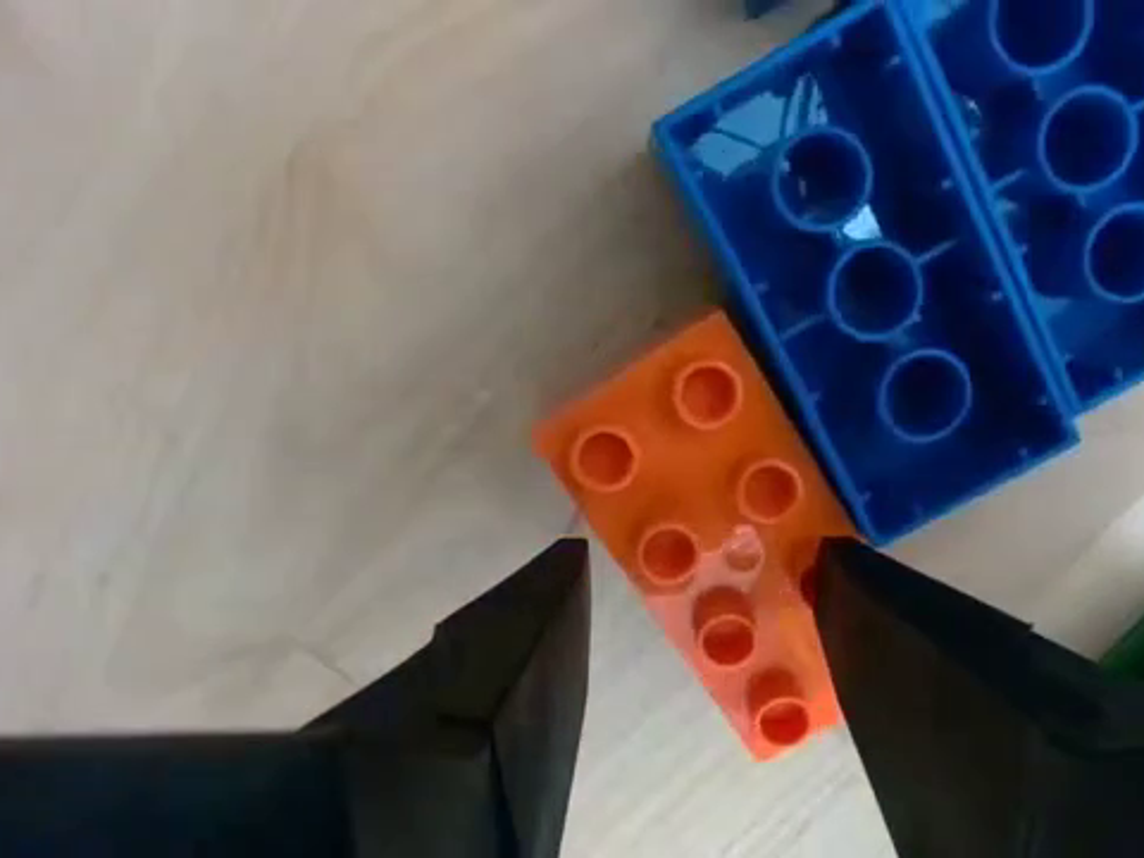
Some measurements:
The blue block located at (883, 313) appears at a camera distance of 8.9 centimeters.
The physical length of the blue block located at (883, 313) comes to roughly 5.5 centimeters.
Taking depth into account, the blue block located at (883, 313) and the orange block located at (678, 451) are 2.8 centimeters apart.
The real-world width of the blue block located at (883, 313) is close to 2.8 centimeters.
